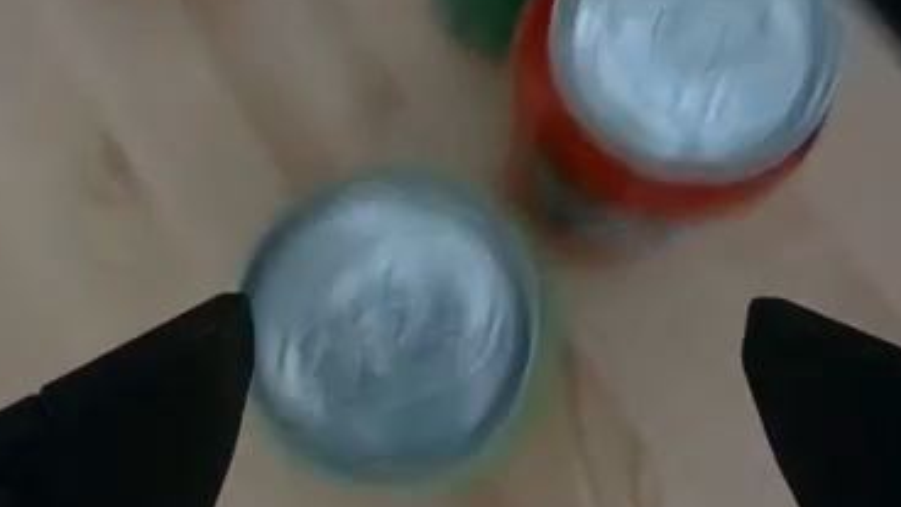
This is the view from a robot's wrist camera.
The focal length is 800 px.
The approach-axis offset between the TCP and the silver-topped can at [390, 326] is 0.024 m.
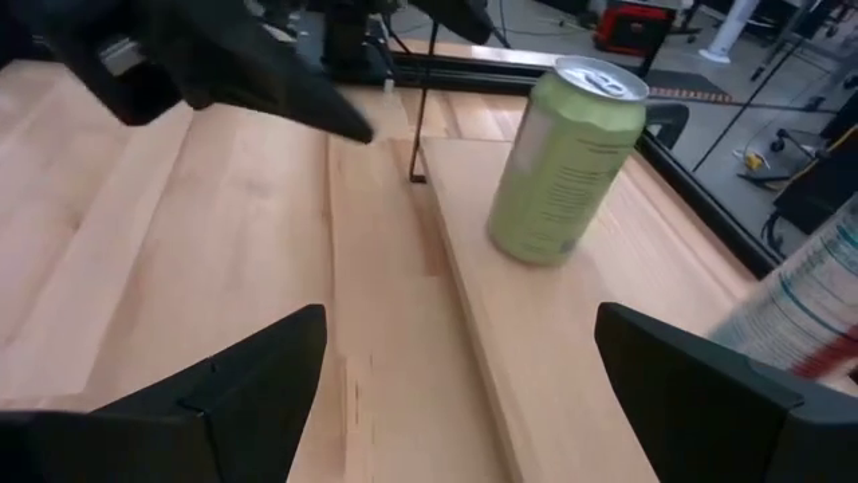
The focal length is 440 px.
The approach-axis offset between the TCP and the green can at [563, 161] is 0.143 m.
